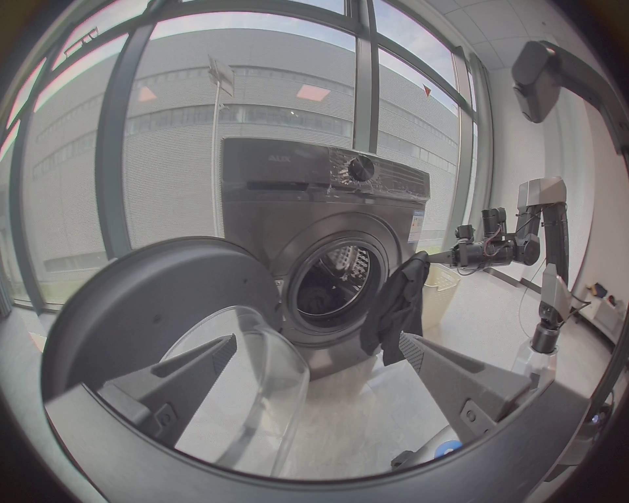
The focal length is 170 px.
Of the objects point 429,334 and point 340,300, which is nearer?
point 340,300

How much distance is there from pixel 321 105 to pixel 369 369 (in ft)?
4.680

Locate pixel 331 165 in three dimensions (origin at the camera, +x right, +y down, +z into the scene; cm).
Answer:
(3.7, -18.1, 33.8)

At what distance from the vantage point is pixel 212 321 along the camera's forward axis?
0.547 ft

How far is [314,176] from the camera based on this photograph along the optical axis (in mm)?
329

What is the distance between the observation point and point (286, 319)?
17.79 inches

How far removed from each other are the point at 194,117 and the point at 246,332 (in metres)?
1.036

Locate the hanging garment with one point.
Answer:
(397, 307)

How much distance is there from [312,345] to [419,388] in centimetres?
57.3

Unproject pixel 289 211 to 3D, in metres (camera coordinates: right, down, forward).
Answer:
(-0.049, -0.082, 0.344)

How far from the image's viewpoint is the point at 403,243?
1.679 feet

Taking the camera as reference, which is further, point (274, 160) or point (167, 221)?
point (167, 221)

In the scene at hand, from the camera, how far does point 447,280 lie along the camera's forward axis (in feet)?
3.110

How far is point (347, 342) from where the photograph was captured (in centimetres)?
58.7

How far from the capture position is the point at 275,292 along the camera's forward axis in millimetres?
331

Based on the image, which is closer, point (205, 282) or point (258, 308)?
point (205, 282)

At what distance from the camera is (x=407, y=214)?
0.473 m

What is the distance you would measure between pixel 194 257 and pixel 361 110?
1224mm
